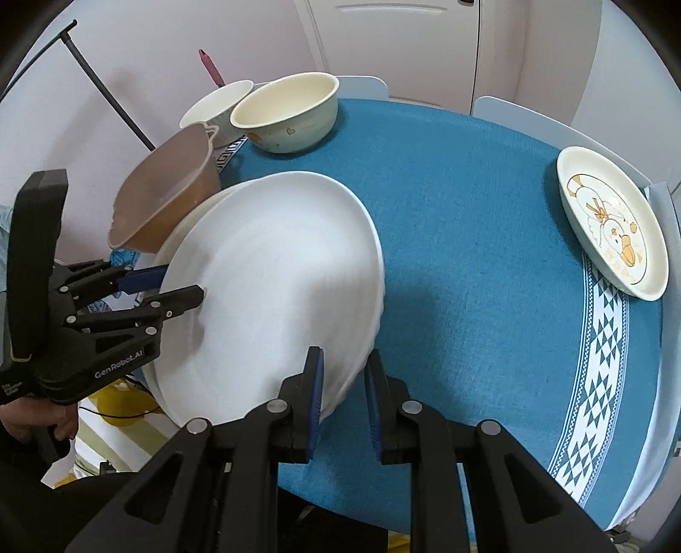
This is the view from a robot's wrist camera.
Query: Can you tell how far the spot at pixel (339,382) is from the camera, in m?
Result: From the lens, the spot at pixel (339,382) is about 0.112 metres away.
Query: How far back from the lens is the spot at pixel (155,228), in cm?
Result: The camera is separated from the spot at pixel (155,228) by 16.5 centimetres.
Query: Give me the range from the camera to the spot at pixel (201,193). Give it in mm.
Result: Seen from the camera, the spot at pixel (201,193) lies at a depth of 176 millimetres.
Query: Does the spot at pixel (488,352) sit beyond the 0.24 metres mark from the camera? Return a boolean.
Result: False
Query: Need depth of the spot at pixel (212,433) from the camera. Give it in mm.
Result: The spot at pixel (212,433) is at a depth of 65 millimetres.
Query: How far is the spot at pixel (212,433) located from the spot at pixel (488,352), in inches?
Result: In the real scene, the spot at pixel (212,433) and the spot at pixel (488,352) are separated by 5.7 inches, point to point.
